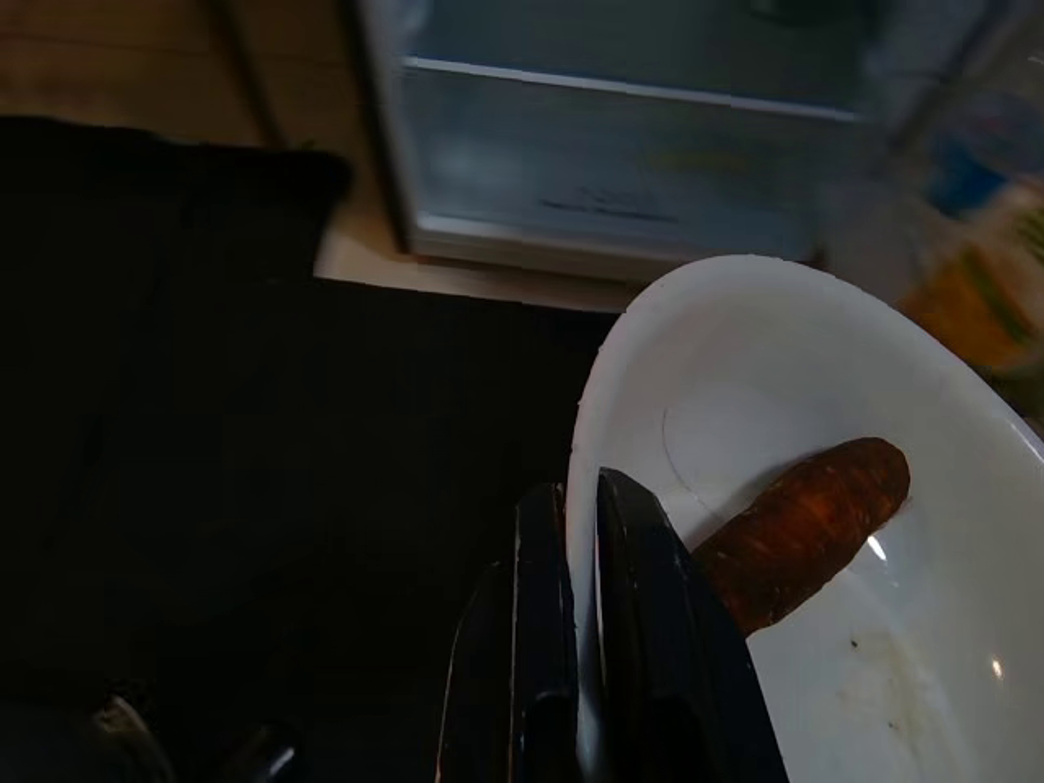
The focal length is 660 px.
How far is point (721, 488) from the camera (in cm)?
15.7
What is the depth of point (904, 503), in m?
0.17
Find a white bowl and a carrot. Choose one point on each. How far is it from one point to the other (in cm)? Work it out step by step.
White bowl: at (767, 376), depth ≈ 15.8 cm
Carrot: at (800, 522), depth ≈ 13.7 cm
Gap across the image ≈ 3.1 cm
Depth gap = 15.8 - 13.7 = 2.1 cm
Total distance = √(gap across the image² + depth gap²) = √(3.1² + 2.1²) = 3.7 cm
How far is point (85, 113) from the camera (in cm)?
93.1
